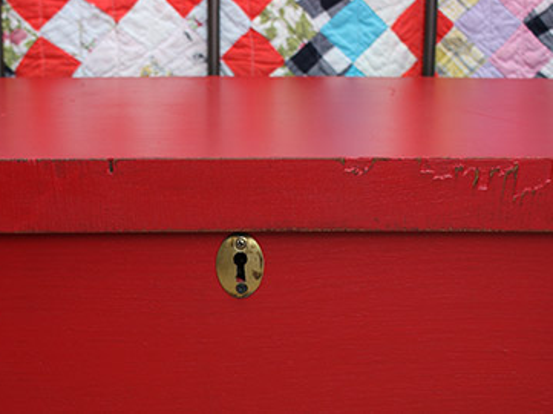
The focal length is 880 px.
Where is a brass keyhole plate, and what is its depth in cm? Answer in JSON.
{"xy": [239, 266], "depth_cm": 60.7}
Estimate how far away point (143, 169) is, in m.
0.593
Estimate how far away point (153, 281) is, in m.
0.609
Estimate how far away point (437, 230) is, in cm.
59.7
